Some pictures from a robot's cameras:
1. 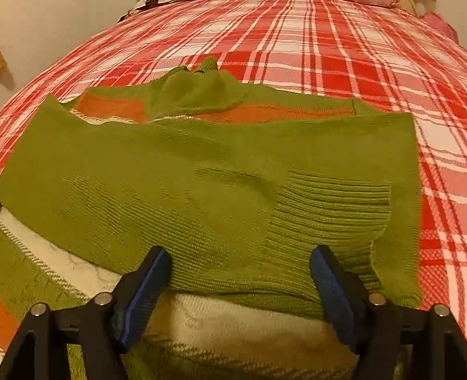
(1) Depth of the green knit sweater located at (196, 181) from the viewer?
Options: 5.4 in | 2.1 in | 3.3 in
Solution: 5.4 in
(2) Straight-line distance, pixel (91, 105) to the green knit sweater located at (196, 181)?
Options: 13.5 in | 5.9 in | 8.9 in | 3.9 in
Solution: 8.9 in
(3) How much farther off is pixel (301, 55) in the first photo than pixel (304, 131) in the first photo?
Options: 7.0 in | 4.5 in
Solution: 4.5 in
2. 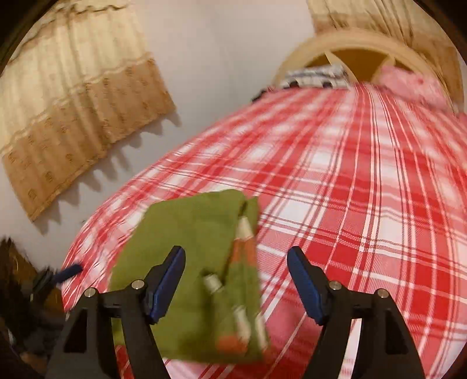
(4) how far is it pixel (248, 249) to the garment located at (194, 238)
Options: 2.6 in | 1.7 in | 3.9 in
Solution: 2.6 in
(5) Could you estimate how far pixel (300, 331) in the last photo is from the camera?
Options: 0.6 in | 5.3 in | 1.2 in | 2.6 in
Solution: 5.3 in
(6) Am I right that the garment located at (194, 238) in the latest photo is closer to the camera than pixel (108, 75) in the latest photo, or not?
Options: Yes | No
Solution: Yes
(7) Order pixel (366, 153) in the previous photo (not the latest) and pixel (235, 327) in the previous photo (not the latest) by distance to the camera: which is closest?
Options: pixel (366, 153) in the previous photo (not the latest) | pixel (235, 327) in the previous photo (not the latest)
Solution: pixel (235, 327) in the previous photo (not the latest)
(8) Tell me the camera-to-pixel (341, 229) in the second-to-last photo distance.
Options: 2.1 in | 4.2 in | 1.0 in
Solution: 4.2 in
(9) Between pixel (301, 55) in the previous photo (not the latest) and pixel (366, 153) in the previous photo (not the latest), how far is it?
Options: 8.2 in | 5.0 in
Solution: 8.2 in
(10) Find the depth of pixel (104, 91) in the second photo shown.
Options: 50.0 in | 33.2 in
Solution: 33.2 in
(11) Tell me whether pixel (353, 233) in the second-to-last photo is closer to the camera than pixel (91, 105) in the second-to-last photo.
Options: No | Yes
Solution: Yes
